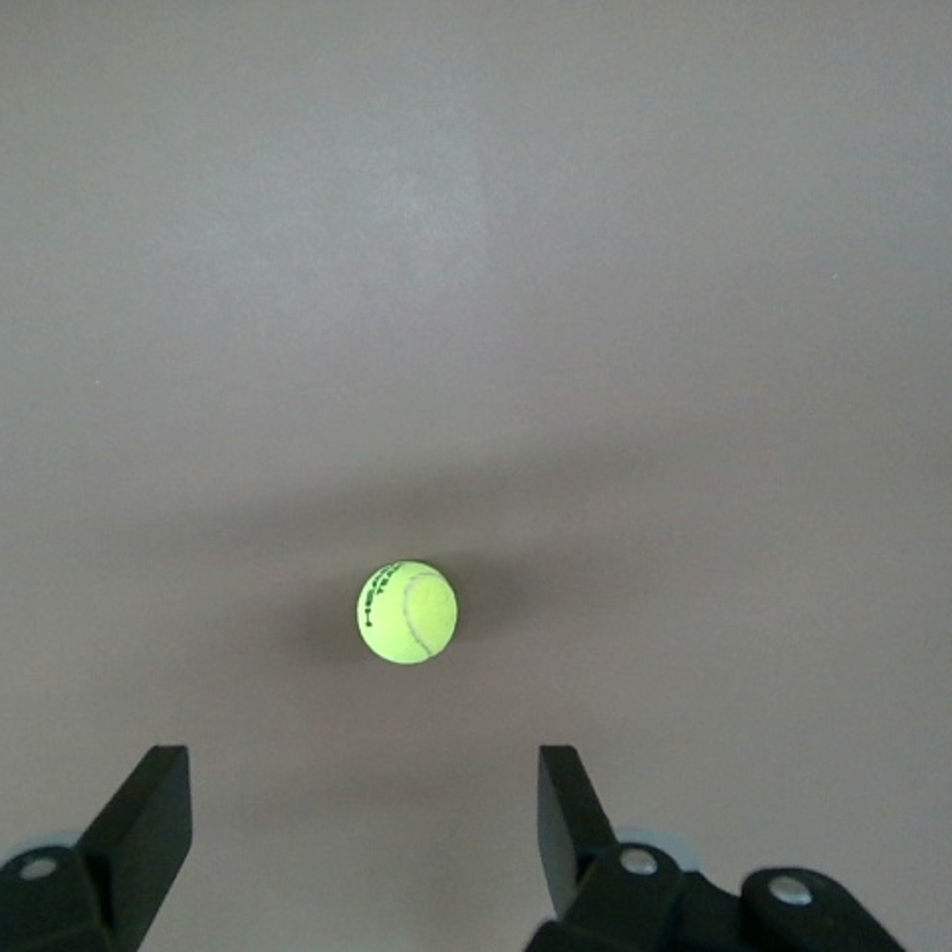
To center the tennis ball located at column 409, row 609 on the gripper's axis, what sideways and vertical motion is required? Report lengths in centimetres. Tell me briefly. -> The gripper should go 0.8cm to the right and 4.3cm down.
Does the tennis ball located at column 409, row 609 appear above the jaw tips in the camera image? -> Yes.
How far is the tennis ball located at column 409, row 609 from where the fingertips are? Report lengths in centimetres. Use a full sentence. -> From the fingertips, the distance to the tennis ball located at column 409, row 609 comes to 31.5cm.
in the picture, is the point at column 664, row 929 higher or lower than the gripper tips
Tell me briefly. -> The point at column 664, row 929 is lower in the picture.
